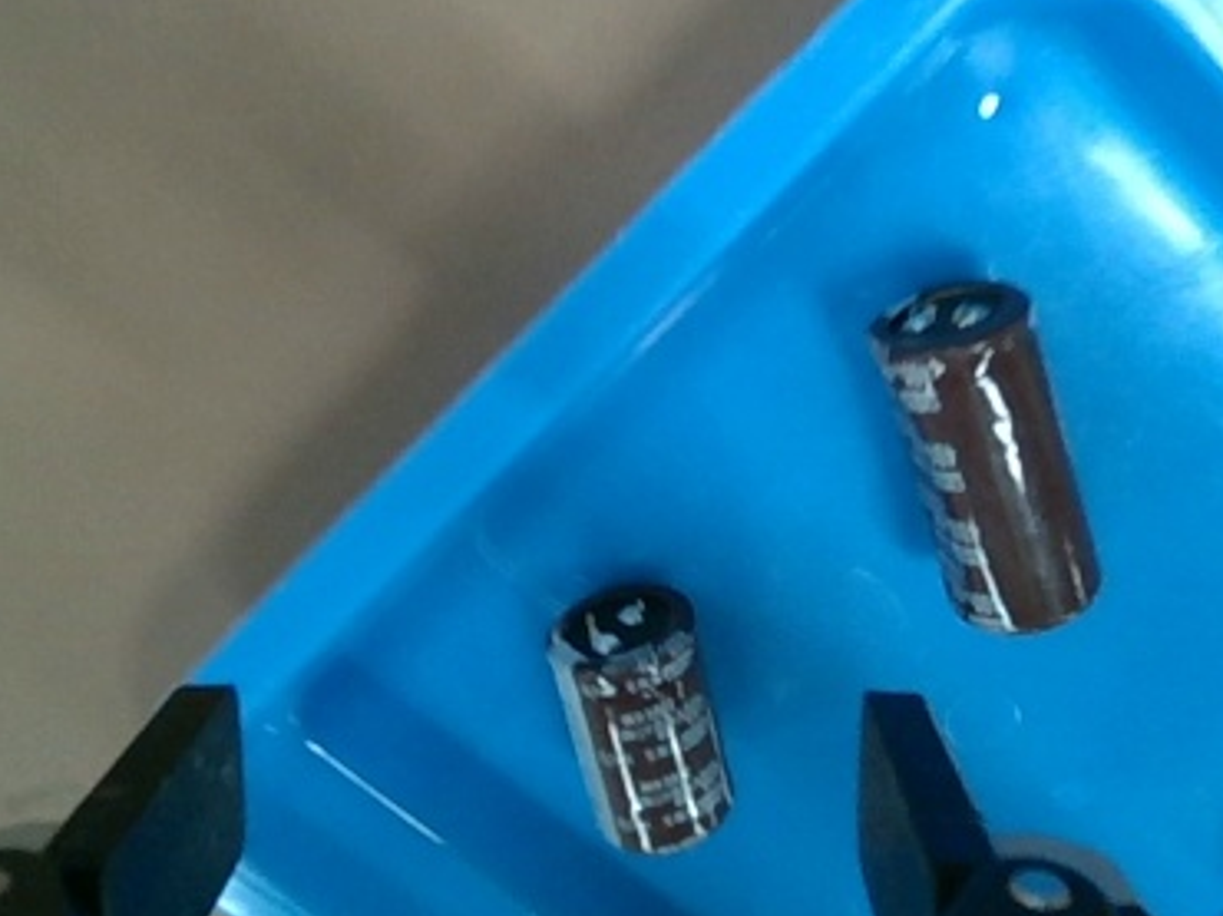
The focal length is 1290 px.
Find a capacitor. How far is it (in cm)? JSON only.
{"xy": [623, 646], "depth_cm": 24.8}
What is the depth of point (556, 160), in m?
0.244
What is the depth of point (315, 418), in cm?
26.3
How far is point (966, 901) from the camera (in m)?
0.109
